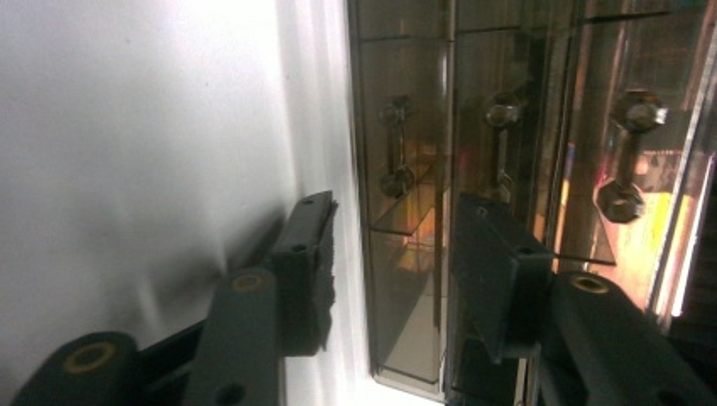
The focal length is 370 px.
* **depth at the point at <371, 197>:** 0.14 m
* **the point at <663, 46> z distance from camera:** 0.09 m
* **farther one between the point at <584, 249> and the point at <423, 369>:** the point at <423, 369>
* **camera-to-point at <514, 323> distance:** 0.07 m
